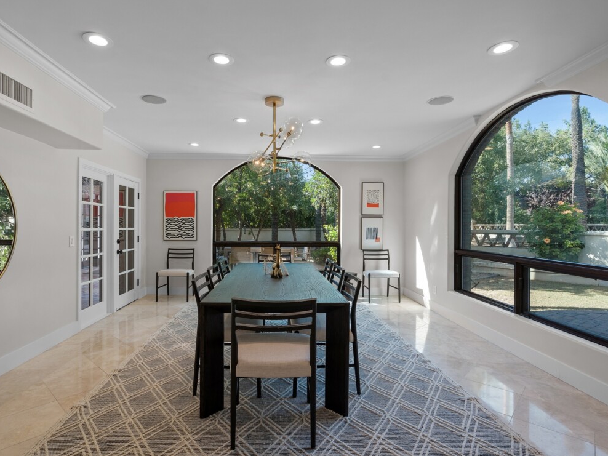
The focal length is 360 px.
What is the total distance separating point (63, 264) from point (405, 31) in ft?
12.5

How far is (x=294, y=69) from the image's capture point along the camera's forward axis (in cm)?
279

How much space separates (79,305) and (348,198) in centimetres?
432

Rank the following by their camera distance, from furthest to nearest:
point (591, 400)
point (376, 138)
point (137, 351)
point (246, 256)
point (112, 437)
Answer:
point (246, 256) → point (376, 138) → point (137, 351) → point (591, 400) → point (112, 437)

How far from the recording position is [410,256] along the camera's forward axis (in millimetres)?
6047

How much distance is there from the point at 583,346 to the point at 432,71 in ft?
7.83

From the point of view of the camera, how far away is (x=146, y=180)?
234 inches

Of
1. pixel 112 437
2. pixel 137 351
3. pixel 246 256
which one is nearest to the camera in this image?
pixel 112 437

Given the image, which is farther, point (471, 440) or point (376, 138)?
point (376, 138)

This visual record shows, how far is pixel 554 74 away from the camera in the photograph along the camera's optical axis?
2.94 m

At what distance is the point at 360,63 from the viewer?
2.71 meters

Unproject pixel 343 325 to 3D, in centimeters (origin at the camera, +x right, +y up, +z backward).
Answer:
(25, -63, -233)

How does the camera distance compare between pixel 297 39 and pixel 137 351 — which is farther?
pixel 137 351

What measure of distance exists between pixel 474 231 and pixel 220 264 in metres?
3.03

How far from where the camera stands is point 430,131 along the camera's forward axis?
4.67 m

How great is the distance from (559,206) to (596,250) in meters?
0.52

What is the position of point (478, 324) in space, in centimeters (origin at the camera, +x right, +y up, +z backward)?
(193, -107, -408)

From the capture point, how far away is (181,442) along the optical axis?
200cm

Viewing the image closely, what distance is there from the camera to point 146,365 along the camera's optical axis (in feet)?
9.92

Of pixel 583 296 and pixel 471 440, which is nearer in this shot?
pixel 471 440

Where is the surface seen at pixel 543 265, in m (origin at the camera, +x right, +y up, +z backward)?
(2.12, -0.33, -3.30)

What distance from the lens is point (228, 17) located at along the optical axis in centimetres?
210

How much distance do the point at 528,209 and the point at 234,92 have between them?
9.92 ft
